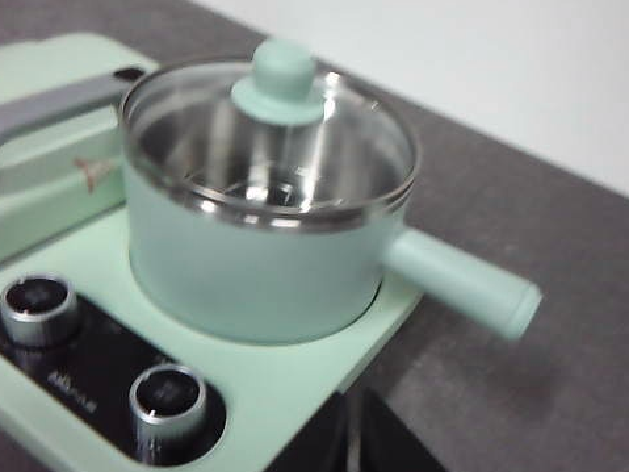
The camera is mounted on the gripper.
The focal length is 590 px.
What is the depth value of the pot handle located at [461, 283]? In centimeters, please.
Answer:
29.8 centimeters
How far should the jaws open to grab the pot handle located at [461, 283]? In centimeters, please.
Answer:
2.8 centimeters
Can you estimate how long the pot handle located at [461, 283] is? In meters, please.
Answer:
0.079 meters
